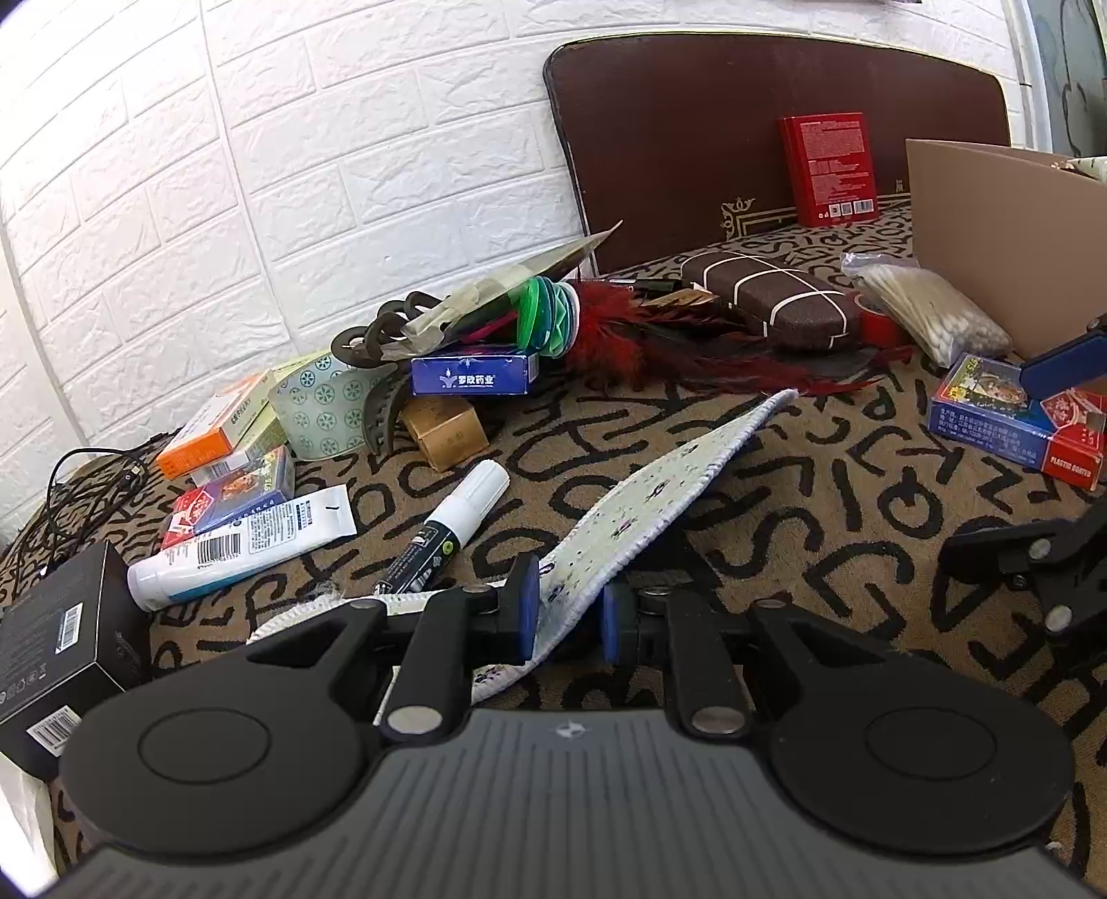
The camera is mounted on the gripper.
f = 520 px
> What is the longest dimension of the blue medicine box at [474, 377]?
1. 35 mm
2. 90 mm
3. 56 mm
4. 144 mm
3.
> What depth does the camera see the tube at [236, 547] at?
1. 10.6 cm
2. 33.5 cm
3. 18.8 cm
3.
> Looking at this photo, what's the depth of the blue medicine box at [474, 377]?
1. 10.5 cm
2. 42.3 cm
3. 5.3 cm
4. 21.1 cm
4.
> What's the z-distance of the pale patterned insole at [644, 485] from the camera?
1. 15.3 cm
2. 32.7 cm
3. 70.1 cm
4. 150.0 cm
1.
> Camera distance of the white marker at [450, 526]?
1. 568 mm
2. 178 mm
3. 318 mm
2.
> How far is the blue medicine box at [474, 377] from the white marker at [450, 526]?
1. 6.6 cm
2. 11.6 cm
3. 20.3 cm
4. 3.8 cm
1.
